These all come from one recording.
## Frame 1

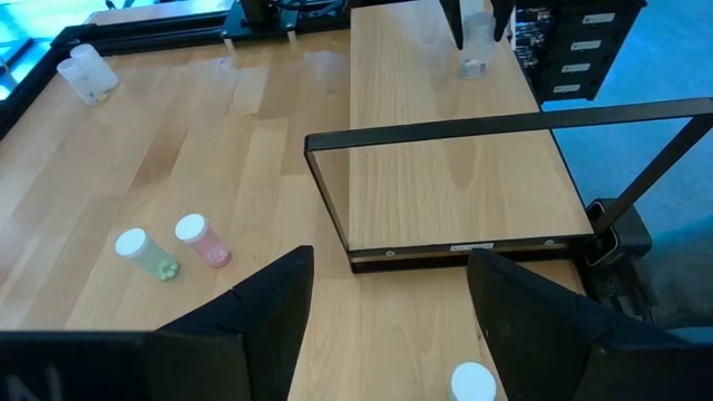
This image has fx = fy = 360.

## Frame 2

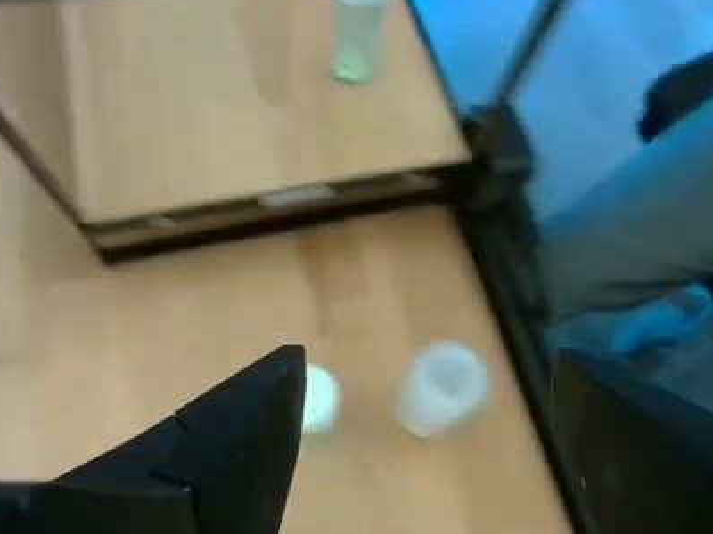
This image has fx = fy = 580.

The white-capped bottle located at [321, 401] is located 13.2 centimetres from the end effector's fingertips.
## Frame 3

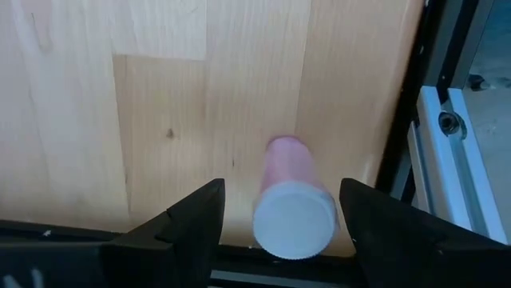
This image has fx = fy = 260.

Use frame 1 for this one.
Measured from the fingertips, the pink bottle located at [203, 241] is 26.1 centimetres away.
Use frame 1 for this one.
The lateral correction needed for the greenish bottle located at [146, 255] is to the left.
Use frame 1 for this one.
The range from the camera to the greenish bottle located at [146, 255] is 31.9 centimetres.
